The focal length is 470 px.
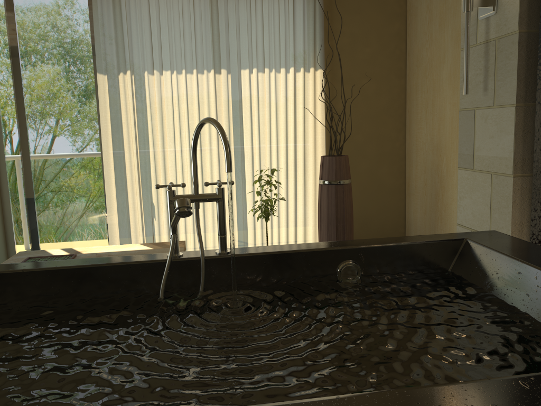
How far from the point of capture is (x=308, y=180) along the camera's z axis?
150 inches

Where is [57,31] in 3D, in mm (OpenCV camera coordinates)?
(-1638, -1263, 3600)

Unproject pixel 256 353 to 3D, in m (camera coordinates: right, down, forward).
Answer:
(-0.03, 0.38, 1.13)

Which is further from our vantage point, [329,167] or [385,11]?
[385,11]

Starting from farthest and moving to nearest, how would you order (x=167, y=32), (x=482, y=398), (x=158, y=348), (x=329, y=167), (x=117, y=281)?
(x=167, y=32)
(x=329, y=167)
(x=117, y=281)
(x=158, y=348)
(x=482, y=398)

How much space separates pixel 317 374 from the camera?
102 centimetres

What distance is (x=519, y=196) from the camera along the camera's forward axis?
2.10 metres

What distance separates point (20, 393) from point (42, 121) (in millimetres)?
3128

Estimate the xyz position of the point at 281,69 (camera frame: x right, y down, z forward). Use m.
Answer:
(0.09, -0.99, 3.68)

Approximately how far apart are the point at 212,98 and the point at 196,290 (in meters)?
2.32

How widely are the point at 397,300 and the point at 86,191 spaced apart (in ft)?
9.94

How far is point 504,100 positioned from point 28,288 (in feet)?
6.77

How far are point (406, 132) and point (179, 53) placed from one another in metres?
1.94

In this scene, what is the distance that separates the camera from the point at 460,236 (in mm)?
1726

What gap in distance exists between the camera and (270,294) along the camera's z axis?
1505mm

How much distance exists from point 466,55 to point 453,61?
3.29ft

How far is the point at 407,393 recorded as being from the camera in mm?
732

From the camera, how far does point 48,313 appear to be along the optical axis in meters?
1.42

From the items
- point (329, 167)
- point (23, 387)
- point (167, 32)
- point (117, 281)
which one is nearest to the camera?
point (23, 387)

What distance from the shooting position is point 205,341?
1195mm

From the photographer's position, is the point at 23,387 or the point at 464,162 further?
the point at 464,162

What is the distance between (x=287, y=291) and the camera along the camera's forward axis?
1550 mm
